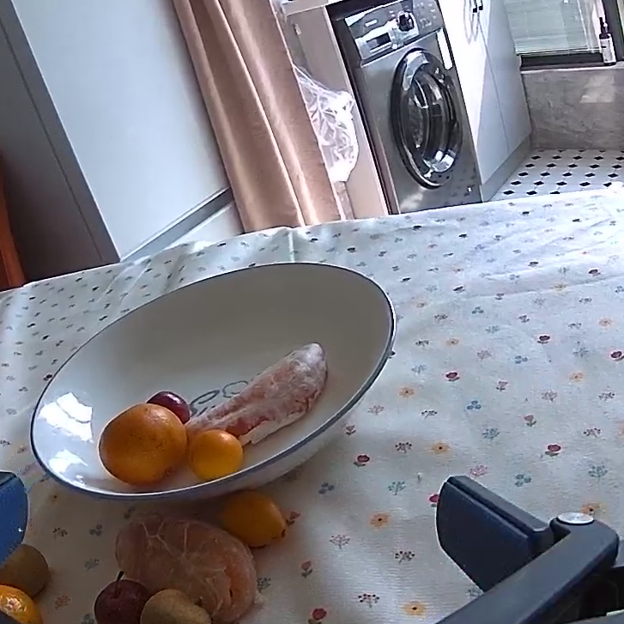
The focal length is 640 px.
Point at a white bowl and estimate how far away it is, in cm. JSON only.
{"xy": [124, 350], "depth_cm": 41.2}
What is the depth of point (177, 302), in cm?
42.8
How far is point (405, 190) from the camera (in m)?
1.798
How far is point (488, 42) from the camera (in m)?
2.170
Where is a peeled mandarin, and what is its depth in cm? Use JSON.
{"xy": [186, 565], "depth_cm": 24.9}
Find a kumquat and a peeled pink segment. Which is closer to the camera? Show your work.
Kumquat: pixel (251, 517), depth ≈ 26.0 cm
Peeled pink segment: pixel (278, 397), depth ≈ 31.7 cm
Comparison: 26.0 < 31.7
Closer to the camera: kumquat
